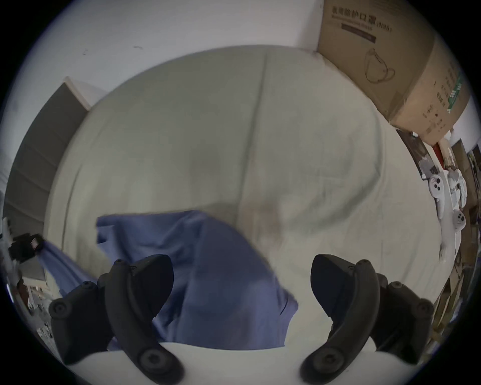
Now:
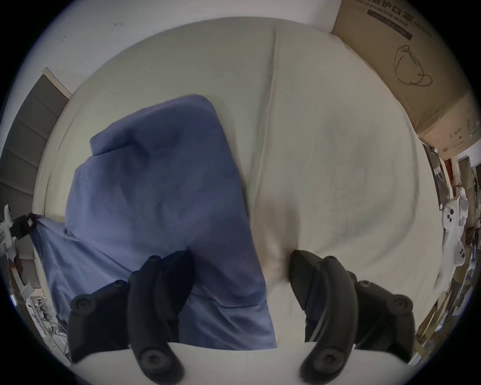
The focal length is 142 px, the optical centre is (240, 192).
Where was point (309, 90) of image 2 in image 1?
[281, 100]
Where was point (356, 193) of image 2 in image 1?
[312, 153]
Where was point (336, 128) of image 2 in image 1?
[297, 119]
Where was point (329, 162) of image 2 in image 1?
[290, 137]
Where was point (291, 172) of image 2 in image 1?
[266, 143]
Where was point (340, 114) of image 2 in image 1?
[302, 112]
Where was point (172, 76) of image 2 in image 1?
[192, 96]
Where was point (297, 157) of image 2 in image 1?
[269, 136]
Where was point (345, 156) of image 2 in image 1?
[302, 133]
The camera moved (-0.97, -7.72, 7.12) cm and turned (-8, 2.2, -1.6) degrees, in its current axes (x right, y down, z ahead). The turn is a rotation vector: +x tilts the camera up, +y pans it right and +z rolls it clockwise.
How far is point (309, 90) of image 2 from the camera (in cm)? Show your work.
Same point in image 1: (281, 100)
Lens distortion: too large to triangulate
Depth ~ 12.8 cm
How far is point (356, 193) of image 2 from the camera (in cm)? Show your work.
Same point in image 1: (312, 153)
Lens distortion: too large to triangulate
Depth ~ 10.1 cm
